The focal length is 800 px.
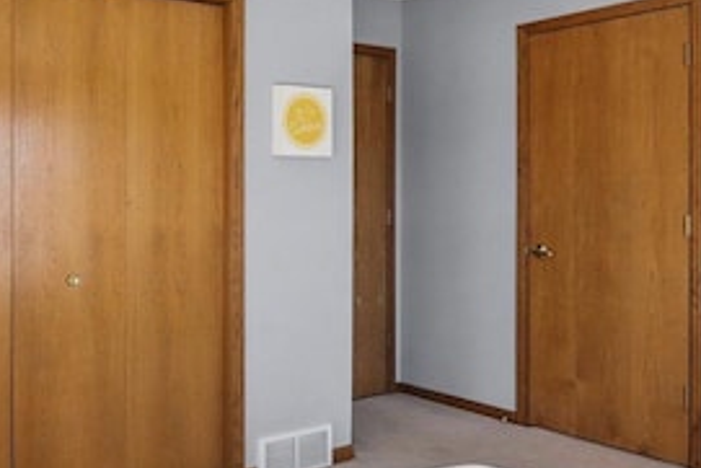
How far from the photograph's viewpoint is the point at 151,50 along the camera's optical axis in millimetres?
3233

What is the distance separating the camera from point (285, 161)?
3.64m

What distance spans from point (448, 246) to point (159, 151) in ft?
7.37

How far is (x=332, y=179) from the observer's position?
3.82 meters

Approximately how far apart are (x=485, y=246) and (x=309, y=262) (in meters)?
1.43

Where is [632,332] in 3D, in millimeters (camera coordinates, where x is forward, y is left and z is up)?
(4190, -1334, -470)

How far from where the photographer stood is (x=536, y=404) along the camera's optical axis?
181 inches

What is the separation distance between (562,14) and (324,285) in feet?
6.36

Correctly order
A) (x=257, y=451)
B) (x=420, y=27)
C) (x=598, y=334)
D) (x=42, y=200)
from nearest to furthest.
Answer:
(x=42, y=200) → (x=257, y=451) → (x=598, y=334) → (x=420, y=27)

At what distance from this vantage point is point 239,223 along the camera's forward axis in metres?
3.46

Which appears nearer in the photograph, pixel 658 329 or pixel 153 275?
pixel 153 275

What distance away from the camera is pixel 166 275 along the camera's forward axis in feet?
10.9

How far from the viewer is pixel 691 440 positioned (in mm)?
3975

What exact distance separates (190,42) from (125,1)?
335mm

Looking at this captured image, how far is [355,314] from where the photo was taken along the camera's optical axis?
5.12m

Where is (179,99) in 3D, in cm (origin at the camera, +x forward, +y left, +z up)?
(333, 74, 57)

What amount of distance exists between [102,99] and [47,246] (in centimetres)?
63

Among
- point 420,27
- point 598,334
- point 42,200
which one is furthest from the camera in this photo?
point 420,27

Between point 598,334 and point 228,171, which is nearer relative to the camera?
point 228,171

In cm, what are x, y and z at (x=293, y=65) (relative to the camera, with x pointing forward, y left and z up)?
(366, 27, 77)

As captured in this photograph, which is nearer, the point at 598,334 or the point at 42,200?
the point at 42,200

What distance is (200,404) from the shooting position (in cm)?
344

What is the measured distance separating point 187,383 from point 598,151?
2.37 meters
